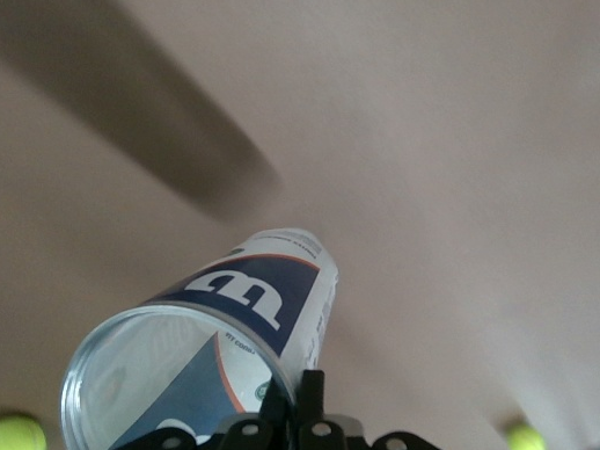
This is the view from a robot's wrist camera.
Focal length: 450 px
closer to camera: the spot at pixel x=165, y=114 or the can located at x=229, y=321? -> The can located at x=229, y=321.
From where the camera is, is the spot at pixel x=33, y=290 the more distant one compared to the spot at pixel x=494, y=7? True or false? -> True.
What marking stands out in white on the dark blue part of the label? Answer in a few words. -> A large letter m
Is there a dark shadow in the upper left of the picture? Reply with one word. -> Yes
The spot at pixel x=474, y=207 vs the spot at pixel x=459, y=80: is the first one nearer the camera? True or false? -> False.
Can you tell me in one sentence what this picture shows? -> A white and blue can with a shiny metal rim sits by a black gripper over a plain beige-grey surface, with a bright yellow-green fuzzy object partly visible in each bottom corner.
